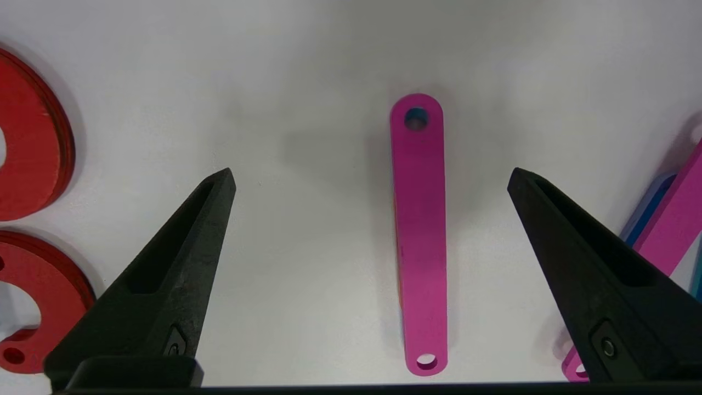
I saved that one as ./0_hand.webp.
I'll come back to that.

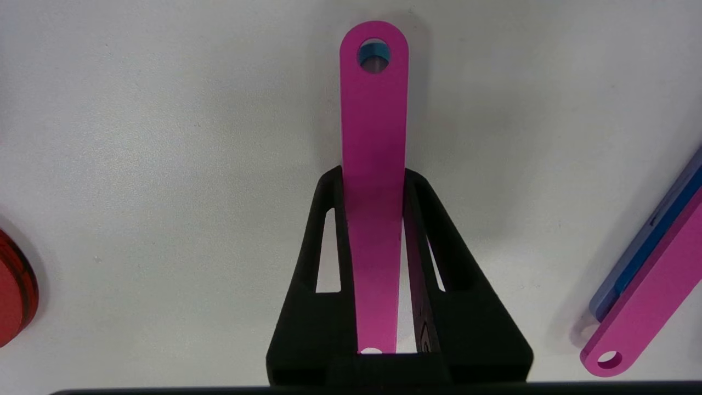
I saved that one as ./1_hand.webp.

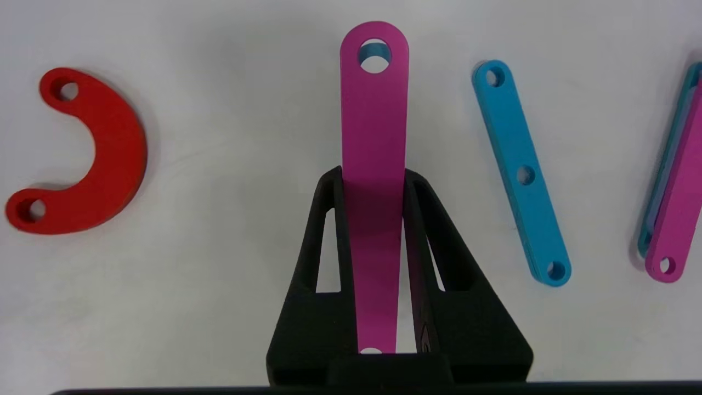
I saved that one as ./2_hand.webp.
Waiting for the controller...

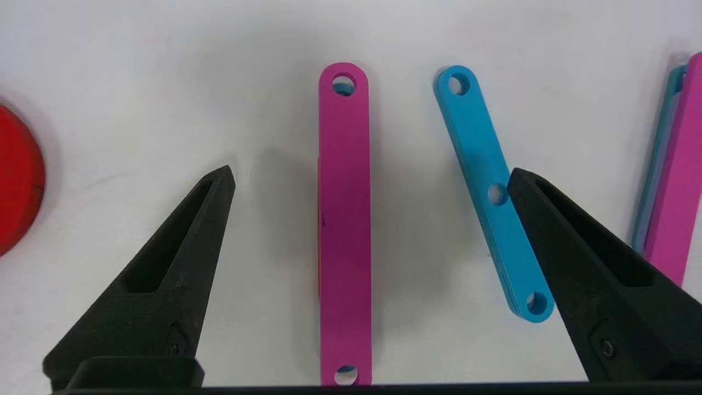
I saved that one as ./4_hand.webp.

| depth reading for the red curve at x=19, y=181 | 12.4 centimeters. |
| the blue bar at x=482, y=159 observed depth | 15.5 centimeters. |
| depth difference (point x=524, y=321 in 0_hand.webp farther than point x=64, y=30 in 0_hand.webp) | 4.1 centimeters. |
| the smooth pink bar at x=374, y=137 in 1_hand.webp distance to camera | 10.4 centimeters. |
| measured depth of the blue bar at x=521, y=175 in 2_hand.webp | 17.8 centimeters. |
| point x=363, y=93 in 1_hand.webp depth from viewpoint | 10.0 centimeters. |
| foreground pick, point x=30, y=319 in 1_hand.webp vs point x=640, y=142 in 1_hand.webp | Point x=640, y=142 in 1_hand.webp. |
